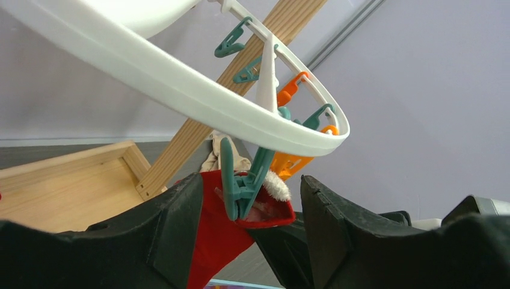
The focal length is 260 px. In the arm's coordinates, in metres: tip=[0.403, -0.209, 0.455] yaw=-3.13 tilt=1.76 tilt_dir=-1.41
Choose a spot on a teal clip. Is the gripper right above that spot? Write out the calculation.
Teal clip: at (241, 186)
Going straight down, the gripper lands at: (250, 177)
Error right in the image ≈ 0.002 m
Error up in the image ≈ 0.004 m
Image right, in the arm's axes = (cos(yaw), sin(yaw)) = (cos(-3.13), sin(-3.13)) = (-1.000, -0.012)
Image up, in the arm's axes = (-sin(yaw), cos(yaw)) = (0.012, -1.000)
Move = error right · image right + error up · image up = 0.002 · (-1.000, -0.012) + 0.004 · (0.012, -1.000) = (-0.002, -0.004) m
New position = tip + move = (0.403, -0.209) + (-0.002, -0.004) = (0.401, -0.213) m
Length of the move = √((-0.002)² + (-0.004)²) = 0.004 m
Lined up (within 0.02 m)? 0.004 < 0.02, so yes
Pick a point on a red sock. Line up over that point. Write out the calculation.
Red sock: at (224, 239)
Going straight down, the gripper lands at: (250, 177)
Error right in the image ≈ 0.029 m (measured in the arm's xy plane; from this camera angle, the point appears left of the landing spot)
Error up in the image ≈ 0.011 m (measured in the arm's xy plane; from this camera angle, the point appears below the landing spot)
Image right, in the arm's axes = (cos(yaw), sin(yaw)) = (cos(-3.13), sin(-3.13)) = (-1.000, -0.012)
Image up, in the arm's axes = (-sin(yaw), cos(yaw)) = (0.012, -1.000)
Move = error right · image right + error up · image up = 0.029 · (-1.000, -0.012) + 0.011 · (0.012, -1.000) = (-0.029, -0.011) m
New position = tip + move = (0.403, -0.209) + (-0.029, -0.011) = (0.374, -0.220) m
Length of the move = √((-0.029)² + (-0.011)²) = 0.031 m
Already lined up (within 0.02 m)? 0.031 ≥ 0.02, so no
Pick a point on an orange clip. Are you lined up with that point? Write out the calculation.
Orange clip: at (284, 96)
Going straight down, the gripper lands at: (250, 177)
Error right in the image ≈ 0.047 m
Error up in the image ≈ 0.171 m
Image right, in the arm's axes = (cos(yaw), sin(yaw)) = (cos(-3.13), sin(-3.13)) = (-1.000, -0.012)
Image up, in the arm's axes = (-sin(yaw), cos(yaw)) = (0.012, -1.000)
Move = error right · image right + error up · image up = 0.047 · (-1.000, -0.012) + 0.171 · (0.012, -1.000) = (-0.045, -0.172) m
New position = tip + move = (0.403, -0.209) + (-0.045, -0.172) = (0.358, -0.381) m
Length of the move = √((-0.045)² + (-0.172)²) = 0.178 m
Lined up (within 0.02 m)? 0.178 ≥ 0.02, so no
